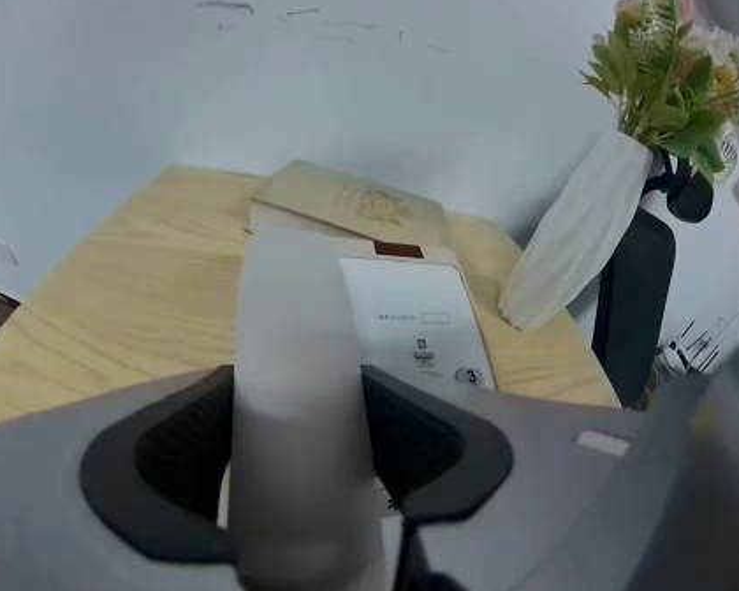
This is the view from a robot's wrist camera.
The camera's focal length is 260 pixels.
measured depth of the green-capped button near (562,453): Not in this picture
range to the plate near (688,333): Not found
